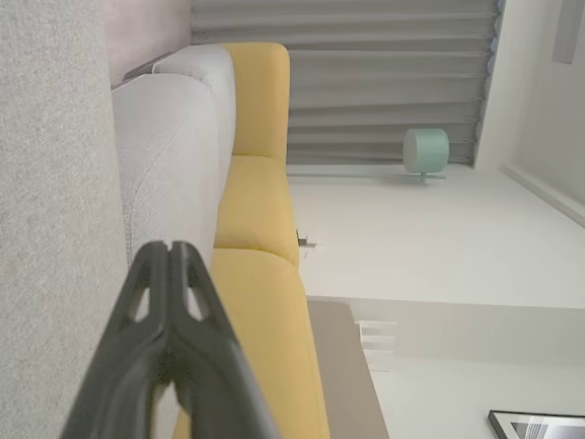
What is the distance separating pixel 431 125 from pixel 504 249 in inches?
56.85

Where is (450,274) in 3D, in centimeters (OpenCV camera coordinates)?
(66.7, 23.9, 237.8)

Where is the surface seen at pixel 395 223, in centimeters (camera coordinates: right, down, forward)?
(53.5, 2.2, 288.1)

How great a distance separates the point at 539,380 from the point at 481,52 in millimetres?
2318

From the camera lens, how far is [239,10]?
3436 millimetres

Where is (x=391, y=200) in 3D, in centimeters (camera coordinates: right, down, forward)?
(58.2, -11.8, 325.5)

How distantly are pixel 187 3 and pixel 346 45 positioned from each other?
113.6 centimetres

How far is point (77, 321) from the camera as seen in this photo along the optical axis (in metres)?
0.28

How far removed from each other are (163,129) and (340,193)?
8.153 feet

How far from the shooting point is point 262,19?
11.388ft

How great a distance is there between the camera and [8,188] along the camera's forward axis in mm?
202

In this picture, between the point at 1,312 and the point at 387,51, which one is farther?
the point at 387,51

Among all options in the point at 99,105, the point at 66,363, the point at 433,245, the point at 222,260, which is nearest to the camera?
the point at 66,363

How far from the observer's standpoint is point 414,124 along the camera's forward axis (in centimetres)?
384.7

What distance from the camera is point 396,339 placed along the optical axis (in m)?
2.19

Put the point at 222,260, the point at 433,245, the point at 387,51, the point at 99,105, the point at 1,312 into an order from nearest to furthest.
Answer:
the point at 1,312 → the point at 99,105 → the point at 222,260 → the point at 433,245 → the point at 387,51

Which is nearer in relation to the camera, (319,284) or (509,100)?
(319,284)

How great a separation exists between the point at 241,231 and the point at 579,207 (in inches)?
85.16

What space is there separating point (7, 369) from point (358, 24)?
12.005 feet

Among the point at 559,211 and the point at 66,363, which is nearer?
the point at 66,363

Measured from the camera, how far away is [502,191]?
3.51 meters

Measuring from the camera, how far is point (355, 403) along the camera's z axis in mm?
1571

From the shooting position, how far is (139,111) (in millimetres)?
944
